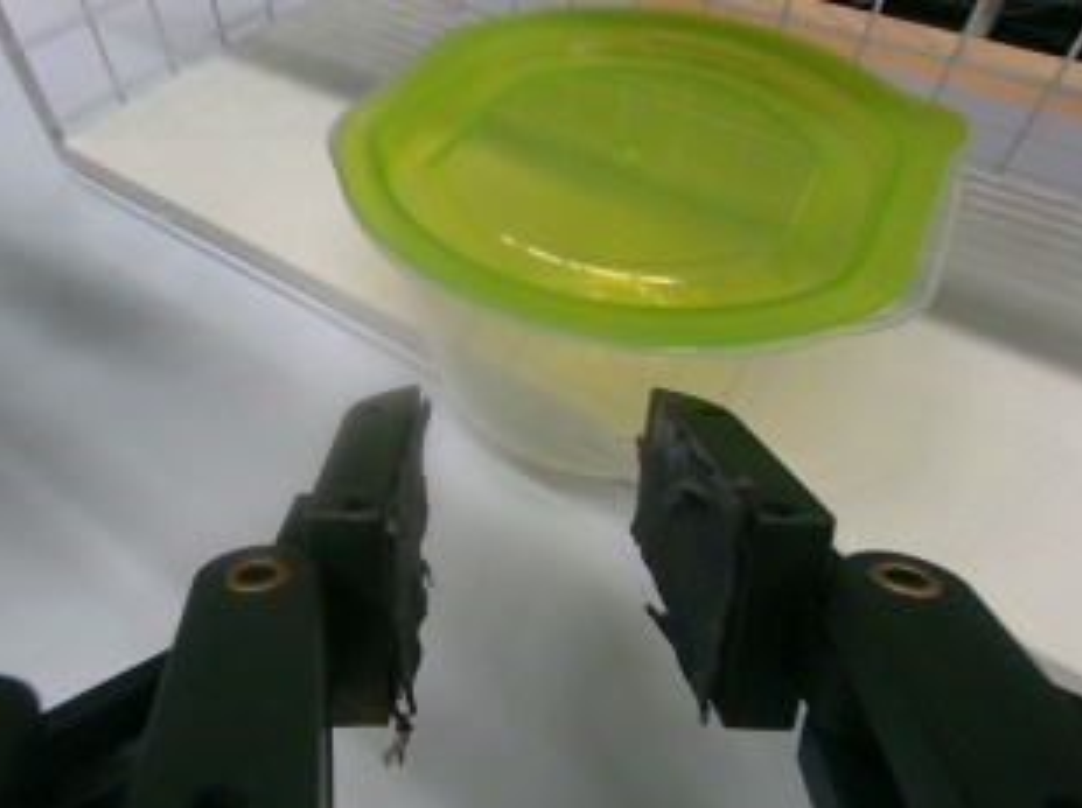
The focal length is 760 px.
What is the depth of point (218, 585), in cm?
7.1
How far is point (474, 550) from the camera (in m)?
0.174
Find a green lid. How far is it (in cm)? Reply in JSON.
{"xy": [632, 134], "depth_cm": 15.8}
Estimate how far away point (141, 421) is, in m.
0.200
